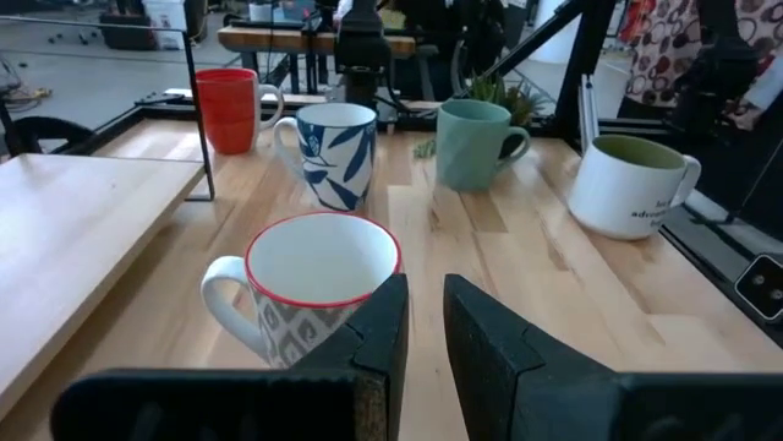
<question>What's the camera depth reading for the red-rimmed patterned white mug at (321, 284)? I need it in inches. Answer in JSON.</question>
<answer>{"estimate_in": 10}</answer>
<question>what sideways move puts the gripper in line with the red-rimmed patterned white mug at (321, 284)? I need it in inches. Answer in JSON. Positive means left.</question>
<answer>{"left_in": 2}</answer>
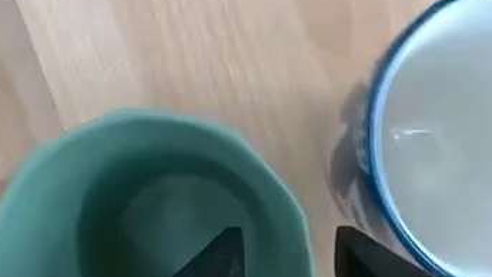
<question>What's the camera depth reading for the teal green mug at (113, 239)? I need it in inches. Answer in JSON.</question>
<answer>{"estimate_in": 7}</answer>
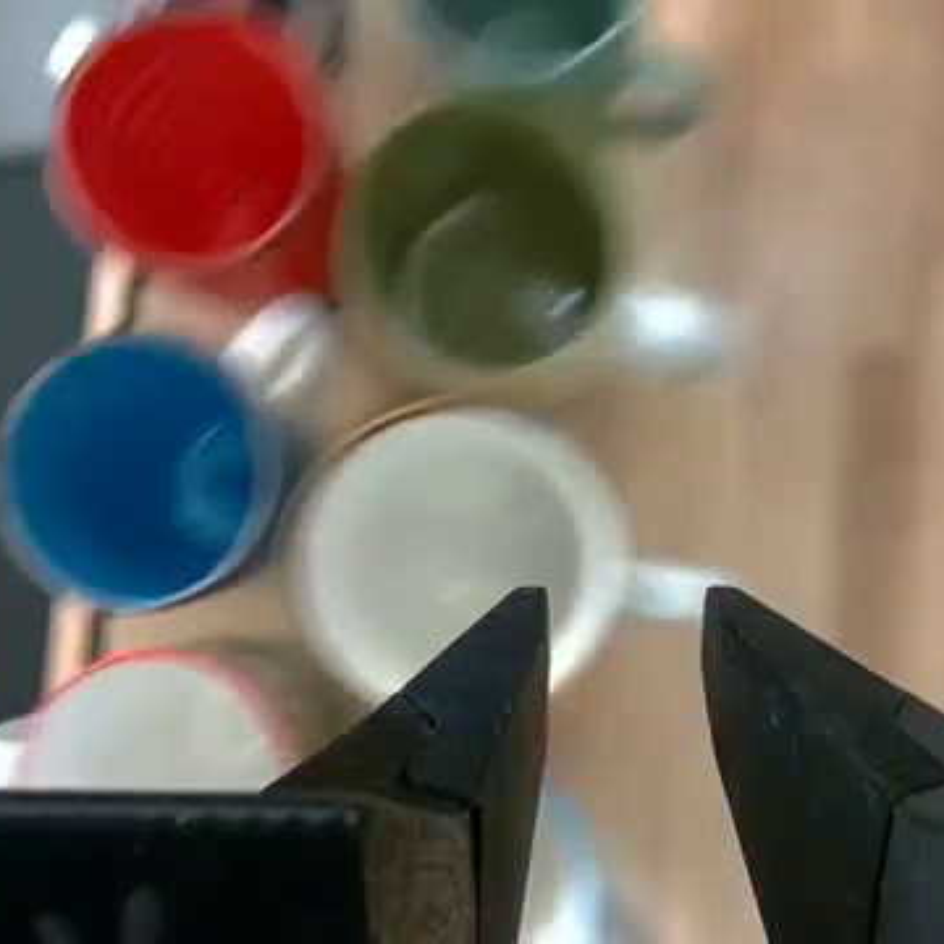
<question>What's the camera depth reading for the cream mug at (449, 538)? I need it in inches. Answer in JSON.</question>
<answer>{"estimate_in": 13}</answer>
